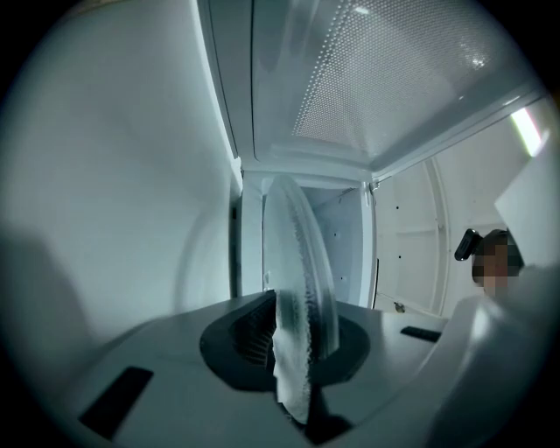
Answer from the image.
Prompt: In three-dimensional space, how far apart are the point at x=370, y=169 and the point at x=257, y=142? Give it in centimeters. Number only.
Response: 16.4

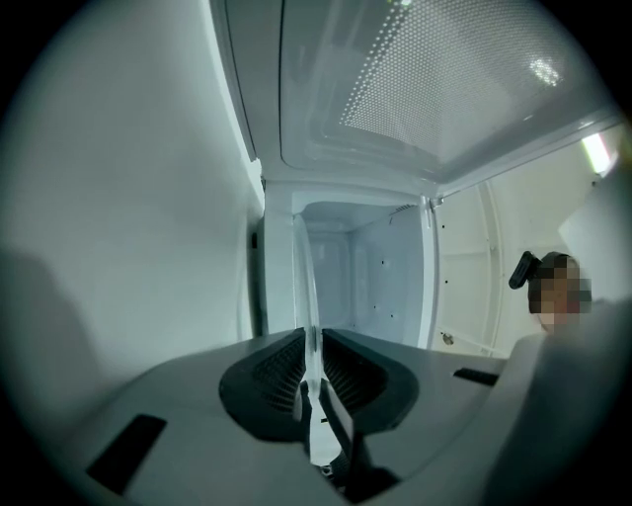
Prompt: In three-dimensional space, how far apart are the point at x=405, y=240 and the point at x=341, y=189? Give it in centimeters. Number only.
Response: 14.6

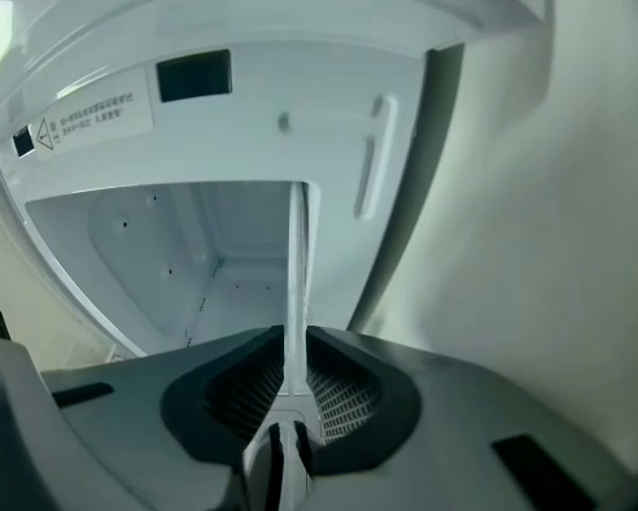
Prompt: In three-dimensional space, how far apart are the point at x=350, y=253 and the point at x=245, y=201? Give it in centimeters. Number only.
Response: 31.3

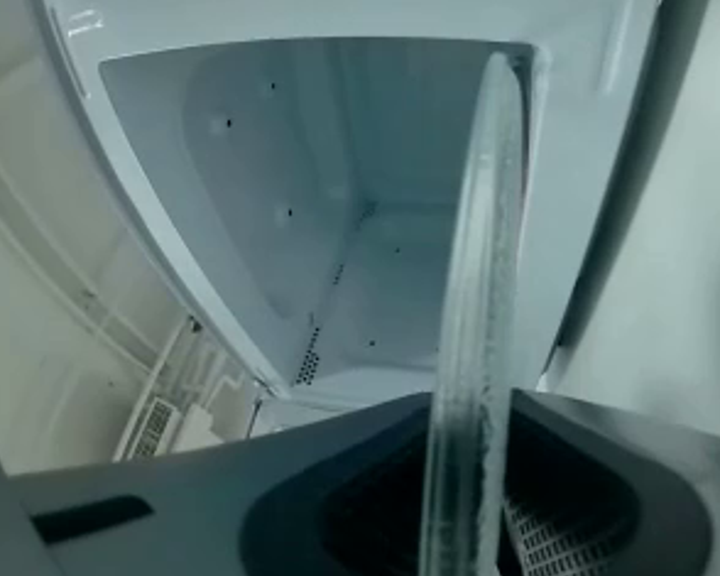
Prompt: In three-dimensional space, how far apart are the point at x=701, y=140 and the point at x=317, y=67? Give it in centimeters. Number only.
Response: 33.8

